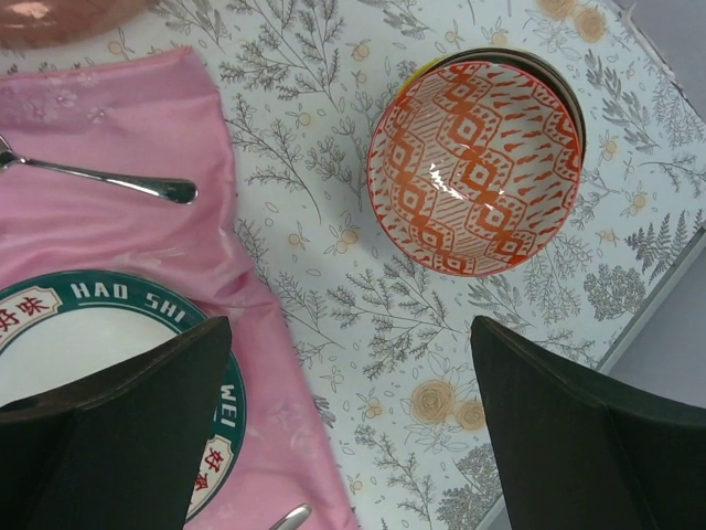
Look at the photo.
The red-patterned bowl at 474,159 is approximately 0.12 m in width.
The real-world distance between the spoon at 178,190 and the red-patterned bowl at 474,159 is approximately 0.20 m.
